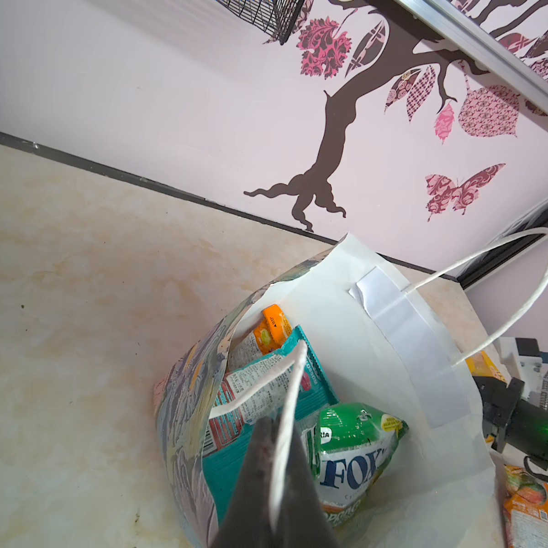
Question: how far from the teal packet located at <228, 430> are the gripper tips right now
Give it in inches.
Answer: about 7.2 inches

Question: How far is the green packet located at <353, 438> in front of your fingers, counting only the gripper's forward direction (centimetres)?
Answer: about 8.2 centimetres

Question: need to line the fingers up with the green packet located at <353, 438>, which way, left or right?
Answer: right

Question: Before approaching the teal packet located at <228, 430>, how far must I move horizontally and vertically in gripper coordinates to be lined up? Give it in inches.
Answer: left by 1.3 inches; down by 5.7 inches

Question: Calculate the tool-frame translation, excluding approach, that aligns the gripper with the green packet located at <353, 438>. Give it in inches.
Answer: right by 2.4 inches; down by 4.7 inches

